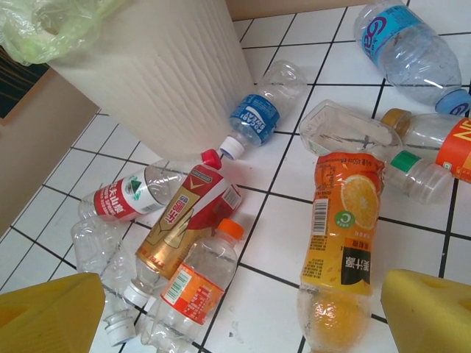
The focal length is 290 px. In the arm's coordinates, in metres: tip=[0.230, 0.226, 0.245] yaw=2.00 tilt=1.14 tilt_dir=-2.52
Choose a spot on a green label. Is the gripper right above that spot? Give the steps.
Green label: pixel (405, 159)
Going straight down, the gripper lands at: (331, 349)
Error right in the picture ~ 0.106 m
Error up in the picture ~ 0.158 m
Picture right, in the arm's axes = (cos(yaw), sin(yaw)) = (cos(2.00), sin(2.00)) = (-0.416, 0.909)
Picture up, in the arm's axes = (-sin(yaw), cos(yaw)) = (-0.909, -0.416)
Move = error right * picture right + error up * picture up = 0.106 * (-0.416, 0.909) + 0.158 * (-0.909, -0.416) = (-0.188, 0.031) m
Target = tip + move = (0.230, 0.226) + (-0.188, 0.031) = (0.042, 0.257) m
Length of the move = sqrt((-0.188)**2 + 0.031**2) = 0.191 m
Lined up (within 0.02 m)? 0.191 >= 0.02, so no
